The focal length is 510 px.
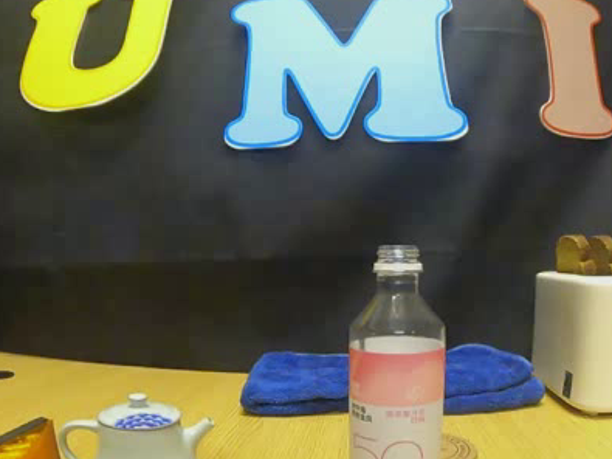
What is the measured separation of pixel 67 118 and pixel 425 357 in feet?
2.41

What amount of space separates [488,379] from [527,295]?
0.732 feet

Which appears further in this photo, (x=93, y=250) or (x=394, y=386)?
(x=93, y=250)

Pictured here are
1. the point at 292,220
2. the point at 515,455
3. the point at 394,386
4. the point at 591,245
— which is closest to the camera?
the point at 394,386

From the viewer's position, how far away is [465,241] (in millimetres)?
675

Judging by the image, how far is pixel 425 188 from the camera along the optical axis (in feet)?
2.26

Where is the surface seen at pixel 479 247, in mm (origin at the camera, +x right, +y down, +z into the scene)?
(248, 26, 672)

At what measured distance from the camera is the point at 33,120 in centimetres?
74.5

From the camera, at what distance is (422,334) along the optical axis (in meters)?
0.26

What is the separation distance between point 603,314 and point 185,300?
0.56 metres

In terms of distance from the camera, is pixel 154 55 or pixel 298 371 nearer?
pixel 298 371

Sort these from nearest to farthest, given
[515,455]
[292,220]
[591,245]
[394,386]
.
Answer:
[394,386] → [515,455] → [591,245] → [292,220]

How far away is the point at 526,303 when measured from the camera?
0.66 meters

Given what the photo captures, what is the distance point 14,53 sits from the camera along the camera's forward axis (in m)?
0.75

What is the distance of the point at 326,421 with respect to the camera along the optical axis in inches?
18.53

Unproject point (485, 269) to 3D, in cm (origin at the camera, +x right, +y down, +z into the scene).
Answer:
(25.7, 6.1, 66.8)

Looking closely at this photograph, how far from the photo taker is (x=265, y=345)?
2.263ft

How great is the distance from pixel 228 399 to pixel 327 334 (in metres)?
0.19

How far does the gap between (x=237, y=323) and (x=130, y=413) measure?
400mm

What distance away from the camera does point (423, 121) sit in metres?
0.70

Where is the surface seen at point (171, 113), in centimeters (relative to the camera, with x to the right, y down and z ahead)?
(-21.1, -20.7, 73.0)

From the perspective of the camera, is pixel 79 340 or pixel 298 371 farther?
pixel 79 340

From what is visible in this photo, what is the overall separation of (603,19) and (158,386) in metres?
1.01
